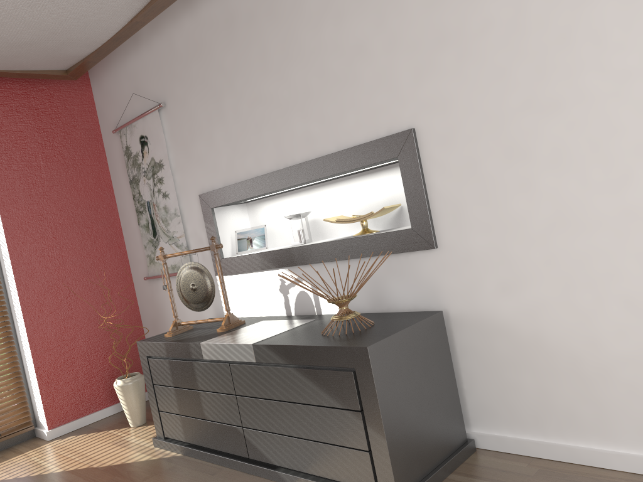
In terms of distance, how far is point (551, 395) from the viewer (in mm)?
2102

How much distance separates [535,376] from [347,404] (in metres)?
0.73

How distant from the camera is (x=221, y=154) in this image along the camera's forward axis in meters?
3.23

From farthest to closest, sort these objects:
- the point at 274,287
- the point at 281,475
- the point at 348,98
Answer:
the point at 274,287 > the point at 348,98 > the point at 281,475

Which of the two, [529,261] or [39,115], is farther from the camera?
[39,115]

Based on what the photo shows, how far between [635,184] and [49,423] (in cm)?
367

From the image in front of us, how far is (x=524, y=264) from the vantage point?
2.09m

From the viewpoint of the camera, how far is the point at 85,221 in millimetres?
4014

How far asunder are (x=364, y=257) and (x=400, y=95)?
2.48 feet

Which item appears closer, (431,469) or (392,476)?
(392,476)

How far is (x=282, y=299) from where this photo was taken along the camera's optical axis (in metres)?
3.08

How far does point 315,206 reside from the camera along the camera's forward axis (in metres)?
3.13

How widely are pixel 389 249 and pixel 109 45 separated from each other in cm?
219

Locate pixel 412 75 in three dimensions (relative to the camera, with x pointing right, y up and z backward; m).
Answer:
(0.37, 0.68, -2.28)

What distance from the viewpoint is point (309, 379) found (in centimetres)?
218

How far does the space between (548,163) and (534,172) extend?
6cm

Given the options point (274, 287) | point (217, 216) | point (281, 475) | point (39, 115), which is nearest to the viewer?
point (281, 475)

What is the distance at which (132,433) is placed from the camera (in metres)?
3.46

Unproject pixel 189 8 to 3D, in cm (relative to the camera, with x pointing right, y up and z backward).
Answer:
(-76, 134, -321)

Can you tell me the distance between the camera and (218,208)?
3394mm

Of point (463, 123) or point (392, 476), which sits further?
point (463, 123)

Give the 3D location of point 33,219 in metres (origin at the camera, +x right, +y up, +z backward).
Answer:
(-1.95, 0.15, -3.77)

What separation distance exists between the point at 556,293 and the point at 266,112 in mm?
1686
